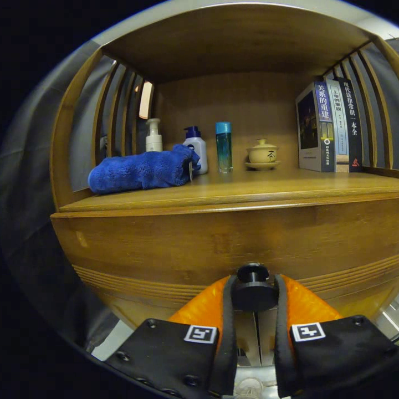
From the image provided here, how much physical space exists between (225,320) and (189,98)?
1.866 feet

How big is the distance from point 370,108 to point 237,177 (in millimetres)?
326

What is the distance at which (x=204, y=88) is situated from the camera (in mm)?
447

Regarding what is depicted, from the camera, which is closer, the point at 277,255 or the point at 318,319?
the point at 318,319

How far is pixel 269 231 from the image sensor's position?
14.1 centimetres

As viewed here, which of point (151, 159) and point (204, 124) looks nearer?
point (151, 159)

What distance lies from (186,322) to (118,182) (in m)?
0.23

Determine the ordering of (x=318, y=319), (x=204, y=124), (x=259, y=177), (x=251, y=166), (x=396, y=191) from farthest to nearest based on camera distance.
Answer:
(x=204, y=124), (x=251, y=166), (x=259, y=177), (x=396, y=191), (x=318, y=319)

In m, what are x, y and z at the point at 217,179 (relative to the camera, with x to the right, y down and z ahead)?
(0.028, -0.036, 0.289)

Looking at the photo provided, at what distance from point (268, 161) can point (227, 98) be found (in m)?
0.26

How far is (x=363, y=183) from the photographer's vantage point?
14.2cm

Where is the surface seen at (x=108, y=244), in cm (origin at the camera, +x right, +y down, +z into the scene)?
(-11.3, 5.6, 18.8)

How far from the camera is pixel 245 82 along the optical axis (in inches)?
16.43

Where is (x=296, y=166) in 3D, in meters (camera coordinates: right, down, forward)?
(0.264, -0.111, 0.448)

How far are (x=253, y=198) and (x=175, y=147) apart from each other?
21.3 cm

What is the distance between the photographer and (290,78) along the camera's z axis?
37.9cm

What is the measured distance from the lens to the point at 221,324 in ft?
0.23

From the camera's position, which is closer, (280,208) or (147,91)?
(280,208)

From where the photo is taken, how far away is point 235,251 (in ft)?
0.50

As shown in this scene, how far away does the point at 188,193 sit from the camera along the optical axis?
188mm

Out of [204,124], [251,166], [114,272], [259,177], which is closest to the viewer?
[114,272]

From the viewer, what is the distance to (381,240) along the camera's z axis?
0.12m

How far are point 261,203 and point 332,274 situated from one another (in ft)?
0.40
